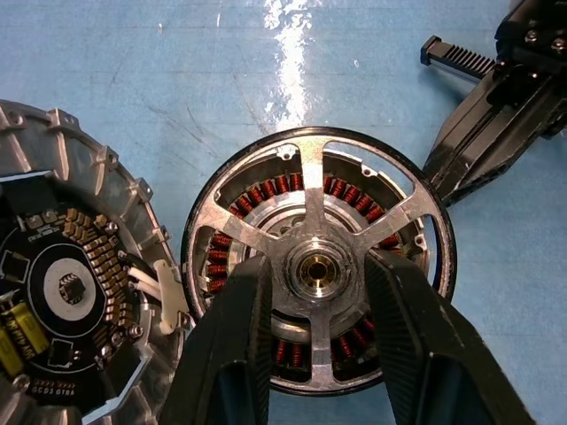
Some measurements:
Is the spot at pixel (122,123) more distant from the camera than 0.4 metres?
Options: Yes | No
Answer:
No
Relative to the camera, is the lid located at (66,292) nearer than the spoked rotor located at (307,182)?
Options: Yes | No
Answer:
Yes
Give the depth of the spot at pixel (346,43) relative to the camera.
Options: 0.140 metres | 0.204 metres
Answer:
0.204 metres
how far apart the lid located at (66,292) and the spoked rotor located at (307,182)
Options: 0.073 metres | 0.115 metres
Answer:
0.073 metres
Let me know the depth of the spot at pixel (552,394).
Options: 0.149 metres | 0.353 metres | 0.229 metres | 0.542 metres
Answer:
0.149 metres
